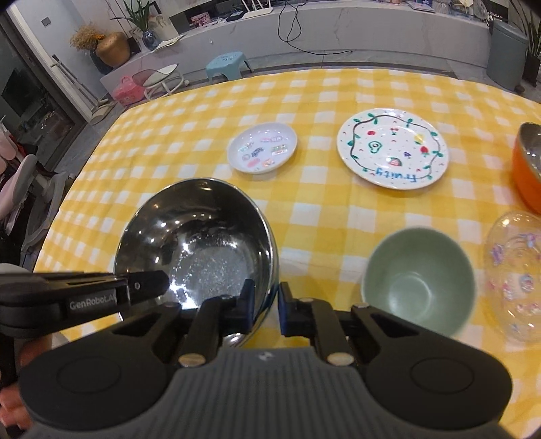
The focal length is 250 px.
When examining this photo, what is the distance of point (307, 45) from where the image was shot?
1.291 m

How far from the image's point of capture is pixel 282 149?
33.7cm

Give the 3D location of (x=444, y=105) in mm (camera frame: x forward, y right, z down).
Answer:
(308, 294, -202)

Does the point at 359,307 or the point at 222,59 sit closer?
the point at 359,307

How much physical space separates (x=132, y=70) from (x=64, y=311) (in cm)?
243.2

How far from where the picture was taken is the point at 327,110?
0.363 metres

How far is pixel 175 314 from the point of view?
0.265 feet

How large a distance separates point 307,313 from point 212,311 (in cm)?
3.6

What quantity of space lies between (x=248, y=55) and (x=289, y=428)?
1866mm

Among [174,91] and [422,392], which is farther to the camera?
[174,91]

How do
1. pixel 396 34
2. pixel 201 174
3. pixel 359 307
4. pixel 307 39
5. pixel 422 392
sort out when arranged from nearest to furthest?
pixel 422 392 → pixel 359 307 → pixel 201 174 → pixel 396 34 → pixel 307 39

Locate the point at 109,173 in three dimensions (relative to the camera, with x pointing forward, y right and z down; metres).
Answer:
(0.469, -0.344, -0.119)

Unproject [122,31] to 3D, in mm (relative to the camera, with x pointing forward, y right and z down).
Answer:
(1493, -1313, -1779)

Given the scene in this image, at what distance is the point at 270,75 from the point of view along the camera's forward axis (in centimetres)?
46.8

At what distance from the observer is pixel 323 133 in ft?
1.114

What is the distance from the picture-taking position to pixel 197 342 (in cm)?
6.5

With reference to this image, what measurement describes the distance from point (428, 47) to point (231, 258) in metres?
1.723

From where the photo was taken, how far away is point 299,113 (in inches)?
14.77

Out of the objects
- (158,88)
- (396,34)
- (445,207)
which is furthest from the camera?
(158,88)

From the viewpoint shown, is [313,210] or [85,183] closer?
[313,210]

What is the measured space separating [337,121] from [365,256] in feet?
0.700

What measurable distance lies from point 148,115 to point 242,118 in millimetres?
308

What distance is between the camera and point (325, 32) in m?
1.179
